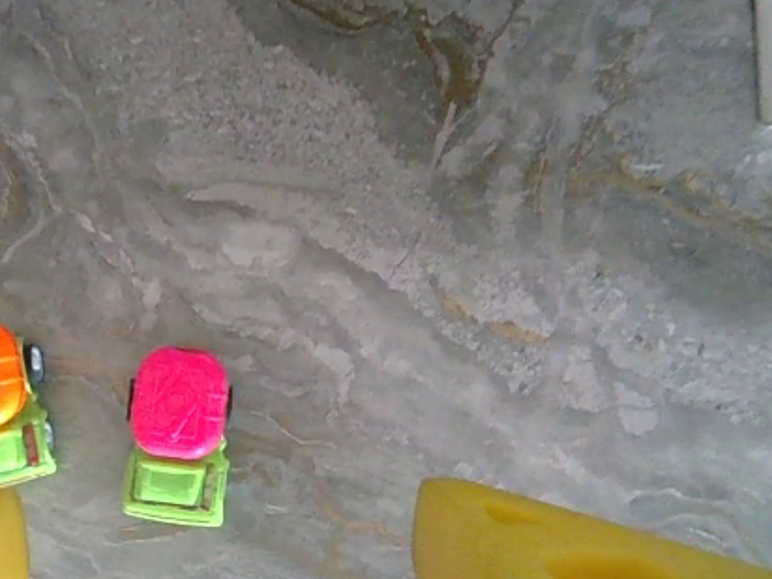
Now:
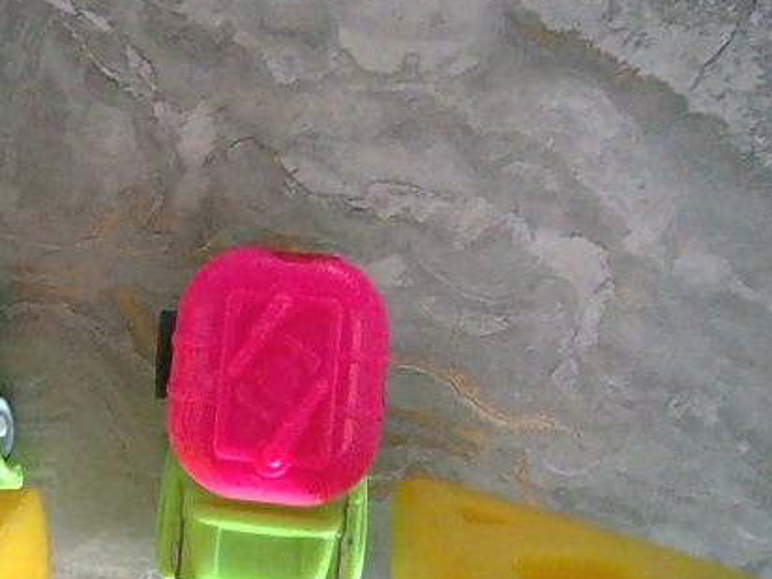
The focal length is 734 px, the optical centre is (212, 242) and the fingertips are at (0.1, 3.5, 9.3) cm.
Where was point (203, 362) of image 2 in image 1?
[145, 395]
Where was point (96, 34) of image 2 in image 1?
[105, 243]
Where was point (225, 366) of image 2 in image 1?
[155, 397]
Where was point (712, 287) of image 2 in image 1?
[403, 375]
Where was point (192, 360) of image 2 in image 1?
[141, 394]
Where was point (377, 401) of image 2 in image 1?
[220, 414]
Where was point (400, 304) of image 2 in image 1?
[249, 380]
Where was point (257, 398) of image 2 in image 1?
[167, 410]
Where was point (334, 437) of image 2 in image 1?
[199, 427]
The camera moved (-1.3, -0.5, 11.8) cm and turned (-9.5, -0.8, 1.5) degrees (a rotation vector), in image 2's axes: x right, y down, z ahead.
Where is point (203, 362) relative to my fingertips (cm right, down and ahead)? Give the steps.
In image 1: (145, 395)
Lens distortion: small
With the camera's turn undone = (145, 395) rotated by (9.5, 0.8, -1.5) degrees = (159, 273)
Disparity in y = 273 − 362 = -89 px
Pixels from centre = 273 − 242 = 31 px
Depth = (focal length × move down − pixels from centre × move ahead) / disparity = (734 × (-0.5) − 31 × 11.8) / (-89) = (-367 − 365.8) / (-89) = -732.8 / (-89) = 8.2 cm
Right of the camera = (x − centre x) × depth / focal length = (203 − 212) × 8.2 / 734 = -0.1 cm
Down from the camera = (y − centre y) × depth / focal length = (362 − 242) × 8.2 / 734 = 1.3 cm
Offset = (right, down, depth) − fingertips = (-0.1, 1.3, 8.2) − (0.1, 3.5, 9.3) = (-0.2, -2.2, -1.1) cm
Is that point where the fingertips would close? no
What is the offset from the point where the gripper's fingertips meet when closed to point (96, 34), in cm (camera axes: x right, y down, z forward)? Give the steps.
In image 1: (105, 243)
Lens distortion: small
With the camera's turn undone = (105, 243) rotated by (9.5, 0.8, -1.5) degrees = (113, 123)
Disparity in y = 123 − 34 = 89 px
Pixels from centre = 123 − 242 = -119 px
Depth = (focal length × move down − pixels from centre × move ahead) / disparity = (734 × (-0.5) − (-119) × 11.8) / 89 = (-367 − (-1404.2)) / 89 = 1037.2 / 89 = 11.7 cm
Right of the camera = (x − centre x) × depth / focal length = (96 − 212) × 11.7 / 734 = -1.8 cm
Down from the camera = (y − centre y) × depth / focal length = (34 − 242) × 11.7 / 734 = -3.3 cm
Offset = (right, down, depth) − fingertips = (-1.8, -3.3, 11.7) − (0.1, 3.5, 9.3) = (-1.9, -6.8, 2.4) cm
Is that point where the fingertips would close? no
